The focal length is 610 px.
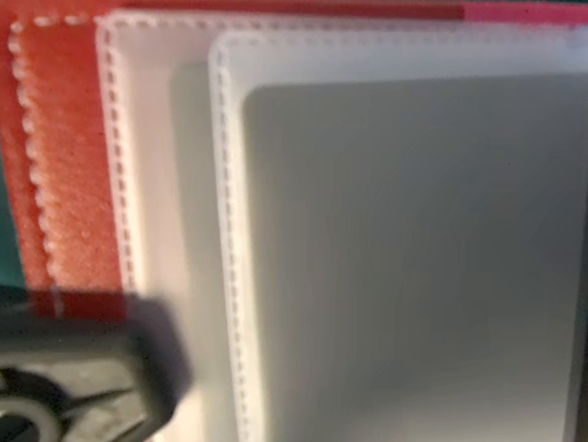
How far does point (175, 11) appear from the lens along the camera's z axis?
0.260 feet

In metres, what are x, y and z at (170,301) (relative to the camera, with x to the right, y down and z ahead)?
(-0.015, 0.010, 0.090)

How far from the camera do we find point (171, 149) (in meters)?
0.083

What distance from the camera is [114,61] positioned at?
0.265 ft

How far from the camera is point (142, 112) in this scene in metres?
0.082

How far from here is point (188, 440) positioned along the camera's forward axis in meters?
0.098

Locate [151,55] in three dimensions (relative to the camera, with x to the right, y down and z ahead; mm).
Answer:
(-16, -19, 80)

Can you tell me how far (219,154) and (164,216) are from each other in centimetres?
1.3

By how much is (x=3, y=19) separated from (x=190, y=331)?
4.1 cm

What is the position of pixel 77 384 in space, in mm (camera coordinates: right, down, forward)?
(-26, 20, 90)

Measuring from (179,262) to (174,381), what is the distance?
0.057 ft

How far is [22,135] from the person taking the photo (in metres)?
0.085

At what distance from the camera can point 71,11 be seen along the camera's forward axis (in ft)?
0.266

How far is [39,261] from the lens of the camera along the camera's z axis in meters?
0.090

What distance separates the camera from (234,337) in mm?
85
